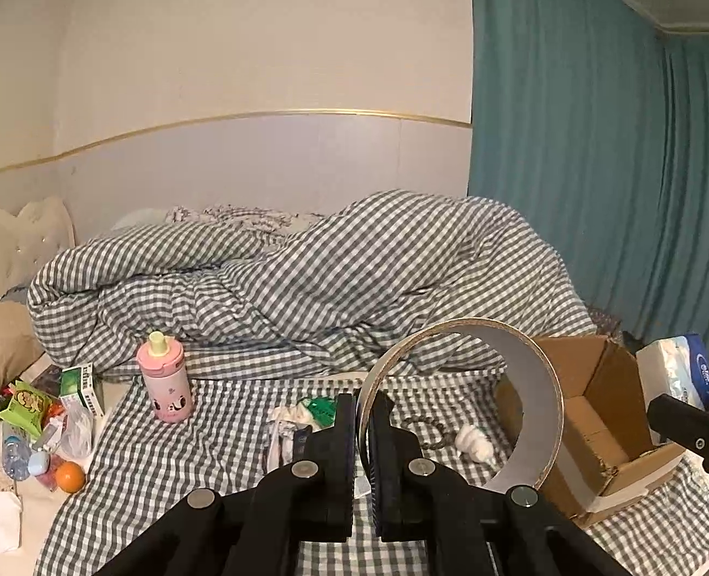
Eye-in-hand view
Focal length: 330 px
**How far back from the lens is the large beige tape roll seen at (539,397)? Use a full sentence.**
From where the picture was taken, the large beige tape roll seen at (539,397) is about 12.3 centimeters away.

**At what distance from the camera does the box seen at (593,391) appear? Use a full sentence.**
The box seen at (593,391) is at a depth of 50.2 centimeters.

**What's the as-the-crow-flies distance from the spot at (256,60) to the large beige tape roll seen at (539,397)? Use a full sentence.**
The Euclidean distance from the spot at (256,60) to the large beige tape roll seen at (539,397) measures 149.1 centimeters.

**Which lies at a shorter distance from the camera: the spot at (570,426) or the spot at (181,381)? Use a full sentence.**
Between the spot at (570,426) and the spot at (181,381), the lens is nearest to the spot at (570,426).

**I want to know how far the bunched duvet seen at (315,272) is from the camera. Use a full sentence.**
In camera coordinates, the bunched duvet seen at (315,272) has a depth of 56.4 centimeters.

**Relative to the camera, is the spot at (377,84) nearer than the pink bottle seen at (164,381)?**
No

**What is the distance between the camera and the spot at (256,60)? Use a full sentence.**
The depth of the spot at (256,60) is 111.6 centimeters.

